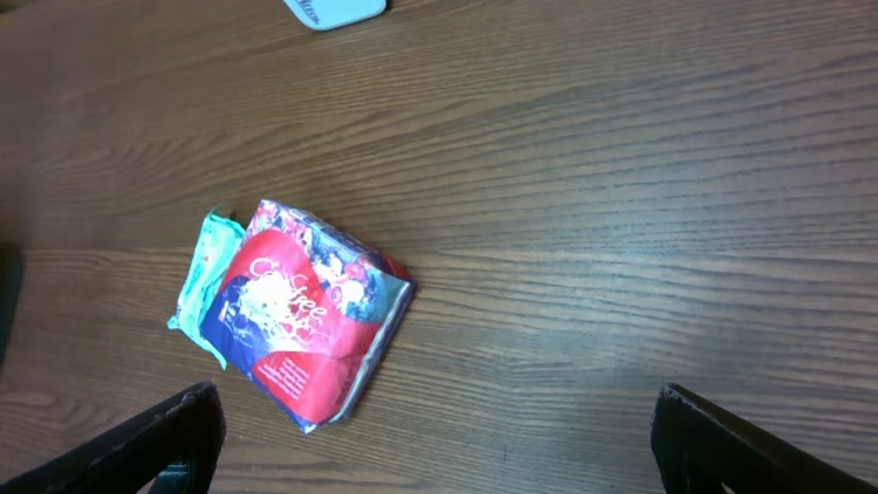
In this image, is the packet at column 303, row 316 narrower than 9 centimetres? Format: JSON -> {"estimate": false}
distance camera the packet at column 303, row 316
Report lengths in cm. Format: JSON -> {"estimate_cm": 29.8}
